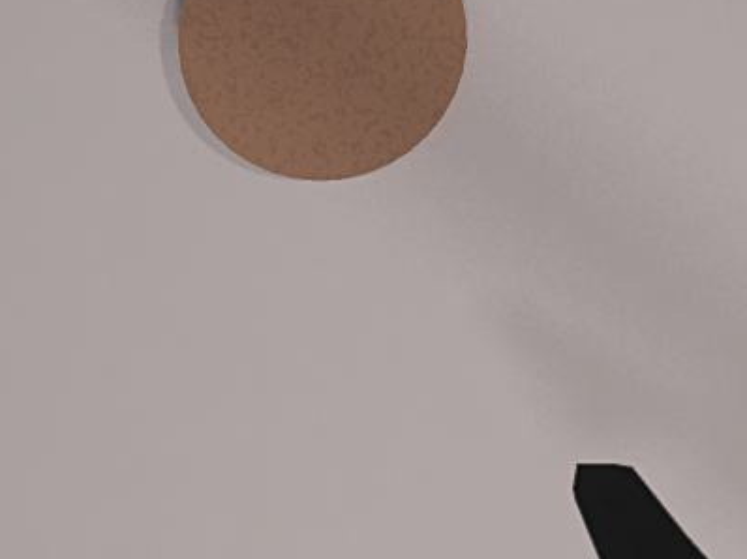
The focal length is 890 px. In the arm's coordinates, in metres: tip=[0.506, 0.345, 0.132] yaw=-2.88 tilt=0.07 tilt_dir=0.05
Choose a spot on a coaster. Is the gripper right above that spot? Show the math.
Coaster: pixel (321, 38)
Where the gripper would land: (286, 51)
Gap right in the image: about 0.012 m
Gap up in the image: about 0.005 m
Image right, in the arm's axes = (cos(yaw), sin(yaw)) = (cos(-2.88), sin(-2.88)) = (-0.966, -0.259)
Image up, in the arm's axes = (-sin(yaw), cos(yaw)) = (0.259, -0.966)
Move = gap right * image right + gap up * image up = 0.012 * (-0.966, -0.259) + 0.005 * (0.259, -0.966) = (-0.010, -0.008) m
Target = tip + move = (0.506, 0.345) + (-0.010, -0.008) = (0.496, 0.337) m
Length of the move = sqrt((-0.010)^2 + (-0.008)^2) = 0.013 m
Lined up (within 0.02 m)? 0.013 < 0.02, so yes
